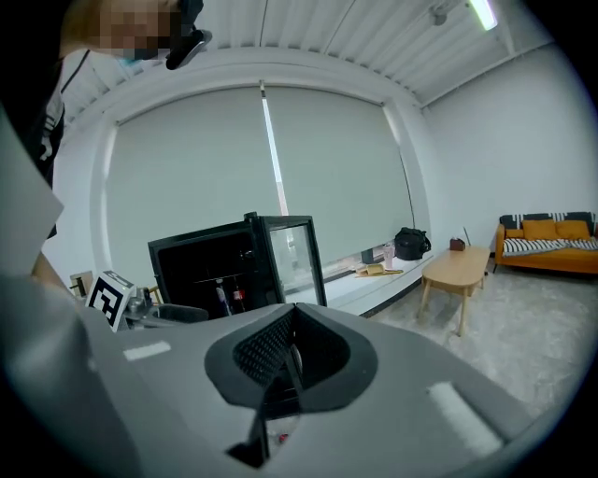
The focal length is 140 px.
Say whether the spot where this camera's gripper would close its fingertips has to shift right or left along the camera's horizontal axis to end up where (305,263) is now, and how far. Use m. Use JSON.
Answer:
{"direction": "right", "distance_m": 0.040}

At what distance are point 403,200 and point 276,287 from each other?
193.5 centimetres

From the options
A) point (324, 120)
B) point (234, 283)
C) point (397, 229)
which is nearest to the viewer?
point (234, 283)

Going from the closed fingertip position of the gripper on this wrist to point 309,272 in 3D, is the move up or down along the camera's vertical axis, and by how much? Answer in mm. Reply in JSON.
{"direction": "down", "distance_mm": 124}

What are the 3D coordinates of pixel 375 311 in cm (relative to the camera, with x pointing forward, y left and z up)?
(119.4, -76.3, -75.9)

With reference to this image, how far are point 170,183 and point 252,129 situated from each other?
84.5 centimetres

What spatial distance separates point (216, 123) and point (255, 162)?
22.02 inches

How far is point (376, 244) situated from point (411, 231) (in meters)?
0.426

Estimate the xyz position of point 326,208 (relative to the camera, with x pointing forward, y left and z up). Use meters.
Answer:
(1.252, -0.261, 0.234)

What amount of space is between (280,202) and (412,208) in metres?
1.781

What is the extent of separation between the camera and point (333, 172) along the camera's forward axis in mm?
1267

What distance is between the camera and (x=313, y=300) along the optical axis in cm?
64.3

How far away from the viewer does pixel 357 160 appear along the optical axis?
52.99 inches

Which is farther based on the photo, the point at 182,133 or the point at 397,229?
the point at 397,229

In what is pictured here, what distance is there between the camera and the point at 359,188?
135.1 centimetres

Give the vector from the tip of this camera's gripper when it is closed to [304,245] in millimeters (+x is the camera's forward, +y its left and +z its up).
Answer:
(527, -36, 5)

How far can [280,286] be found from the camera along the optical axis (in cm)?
36.6

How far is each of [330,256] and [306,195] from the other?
58.6 centimetres

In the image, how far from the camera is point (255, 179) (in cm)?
108.8

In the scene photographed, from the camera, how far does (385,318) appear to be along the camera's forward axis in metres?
1.096

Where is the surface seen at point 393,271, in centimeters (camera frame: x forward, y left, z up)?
(119.7, -93.1, -35.6)

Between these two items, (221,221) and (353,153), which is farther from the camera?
(353,153)

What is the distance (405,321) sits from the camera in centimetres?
96.8

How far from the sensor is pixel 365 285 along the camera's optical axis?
1.142 metres

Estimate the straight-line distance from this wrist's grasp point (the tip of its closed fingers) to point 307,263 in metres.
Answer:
0.548

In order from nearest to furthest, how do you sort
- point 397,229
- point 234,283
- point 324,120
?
point 234,283
point 324,120
point 397,229

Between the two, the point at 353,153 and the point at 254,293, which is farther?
the point at 353,153
